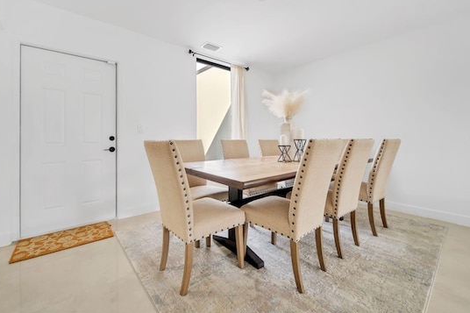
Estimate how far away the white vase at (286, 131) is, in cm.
235.0
